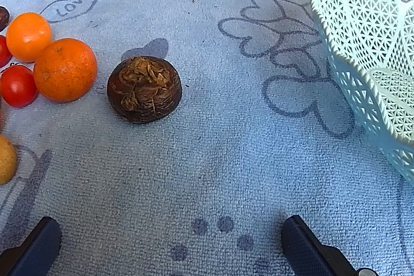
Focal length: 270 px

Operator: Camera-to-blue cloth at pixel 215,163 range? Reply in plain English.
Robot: I'd say 128 millimetres.
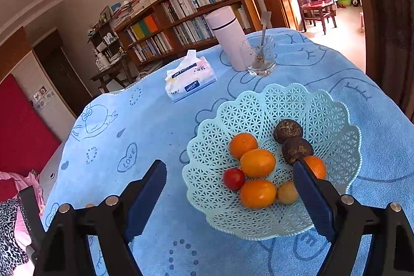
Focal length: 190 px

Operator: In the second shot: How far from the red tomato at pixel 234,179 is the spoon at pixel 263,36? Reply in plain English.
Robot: Looks like 324 millimetres.
